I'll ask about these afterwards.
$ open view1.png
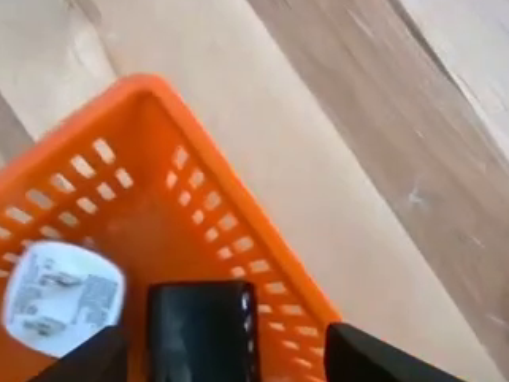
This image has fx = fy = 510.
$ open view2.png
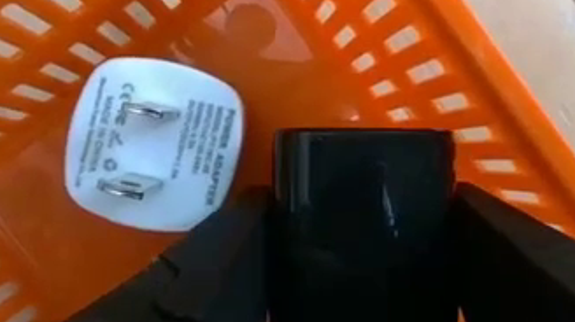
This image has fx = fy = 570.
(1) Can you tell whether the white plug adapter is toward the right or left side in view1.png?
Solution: left
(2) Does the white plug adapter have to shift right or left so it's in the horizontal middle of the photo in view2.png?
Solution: right
